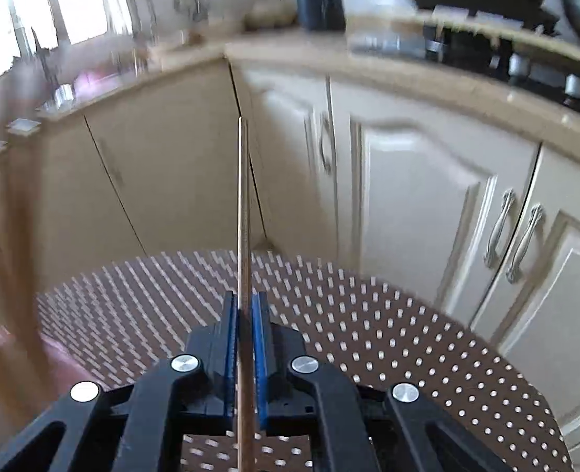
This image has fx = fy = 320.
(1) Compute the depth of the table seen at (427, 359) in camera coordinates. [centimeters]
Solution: about 20.0 cm
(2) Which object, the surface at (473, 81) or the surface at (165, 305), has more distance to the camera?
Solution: the surface at (473, 81)
